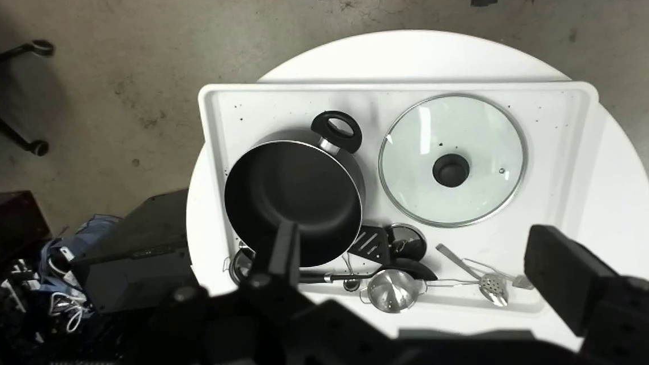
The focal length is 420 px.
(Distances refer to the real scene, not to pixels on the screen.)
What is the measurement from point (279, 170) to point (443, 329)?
1.572ft

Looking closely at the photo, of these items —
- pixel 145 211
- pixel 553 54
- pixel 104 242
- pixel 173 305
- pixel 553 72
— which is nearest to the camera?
pixel 173 305

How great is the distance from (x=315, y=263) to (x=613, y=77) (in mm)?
1119

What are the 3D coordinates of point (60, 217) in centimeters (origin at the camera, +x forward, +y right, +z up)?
(205.7, -129.3, -17.0)

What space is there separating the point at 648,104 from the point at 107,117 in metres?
1.971

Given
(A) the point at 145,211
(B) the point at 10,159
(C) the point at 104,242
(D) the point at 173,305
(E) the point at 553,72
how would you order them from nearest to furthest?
1. (D) the point at 173,305
2. (E) the point at 553,72
3. (C) the point at 104,242
4. (A) the point at 145,211
5. (B) the point at 10,159

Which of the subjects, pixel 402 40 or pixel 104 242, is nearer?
pixel 402 40

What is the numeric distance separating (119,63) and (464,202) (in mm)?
1470

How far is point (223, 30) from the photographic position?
1.491m

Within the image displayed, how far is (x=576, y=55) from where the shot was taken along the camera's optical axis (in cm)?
125.1

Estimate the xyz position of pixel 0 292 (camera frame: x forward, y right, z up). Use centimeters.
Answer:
(178.8, -137.8, -47.1)

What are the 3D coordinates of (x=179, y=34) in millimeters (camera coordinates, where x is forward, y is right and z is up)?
(1536, -527, 538)

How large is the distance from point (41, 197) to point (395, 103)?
1.995m

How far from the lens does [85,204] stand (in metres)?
2.001

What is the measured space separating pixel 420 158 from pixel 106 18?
1.411 metres

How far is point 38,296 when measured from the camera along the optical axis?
74.09 inches

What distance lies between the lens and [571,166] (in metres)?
0.658

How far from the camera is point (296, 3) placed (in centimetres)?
139.3

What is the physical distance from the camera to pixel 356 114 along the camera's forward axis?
0.734 meters

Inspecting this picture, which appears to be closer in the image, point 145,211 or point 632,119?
point 632,119

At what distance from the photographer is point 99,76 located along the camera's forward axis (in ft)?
5.545

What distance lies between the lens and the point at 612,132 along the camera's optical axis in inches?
24.99

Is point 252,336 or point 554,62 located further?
point 554,62
